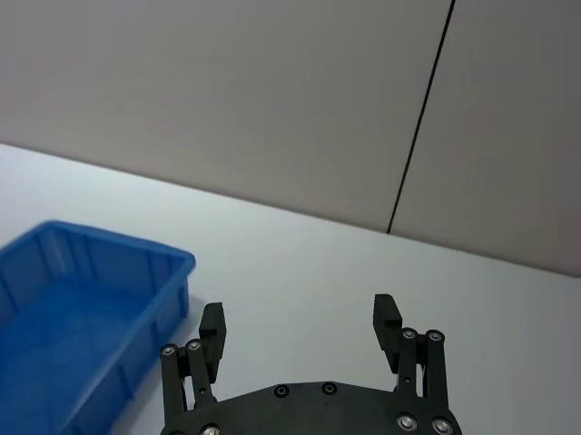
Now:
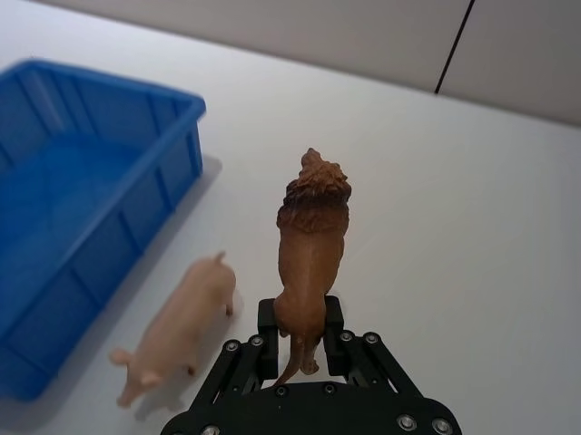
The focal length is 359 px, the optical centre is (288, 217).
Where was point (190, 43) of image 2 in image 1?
[180, 189]
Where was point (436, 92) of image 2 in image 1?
[388, 232]
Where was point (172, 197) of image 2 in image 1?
[162, 339]
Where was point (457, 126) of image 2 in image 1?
[406, 263]
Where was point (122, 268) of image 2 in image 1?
[113, 414]
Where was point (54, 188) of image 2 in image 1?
[54, 332]
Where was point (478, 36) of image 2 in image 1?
[415, 192]
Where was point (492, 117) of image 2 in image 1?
[435, 253]
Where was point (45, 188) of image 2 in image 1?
[45, 332]
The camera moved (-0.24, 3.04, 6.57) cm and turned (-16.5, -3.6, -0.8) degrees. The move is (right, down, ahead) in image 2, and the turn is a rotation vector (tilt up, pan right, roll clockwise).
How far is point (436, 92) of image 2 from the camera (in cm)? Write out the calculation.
Match in image 1: (388, 232)
Lens distortion: small
With the camera's turn undone = (388, 232) rotated by (16.5, 3.6, 0.8) degrees = (417, 128)
Disparity in y = 128 - 92 = 36 px
Pixels from centre = 128 - 217 = -89 px
Depth = (focal length * move down - pixels from centre * move ahead) / disparity = (359 * 3.04 - (-89) * 6.57) / 36 = (1091.36 - (-584.73)) / 36 = 1676.09 / 36 = 46.6 cm
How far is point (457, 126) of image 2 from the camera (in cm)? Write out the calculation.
Match in image 1: (406, 263)
Lens distortion: small
With the camera's turn undone = (406, 263) rotated by (16.5, 3.6, 0.8) degrees = (432, 161)
Disparity in y = 161 - 126 = 35 px
Pixels from centre = 161 - 217 = -56 px
Depth = (focal length * move down - pixels from centre * move ahead) / disparity = (359 * 3.04 - (-56) * 6.57) / 35 = (1091.36 - (-367.92)) / 35 = 1459.28 / 35 = 41.7 cm
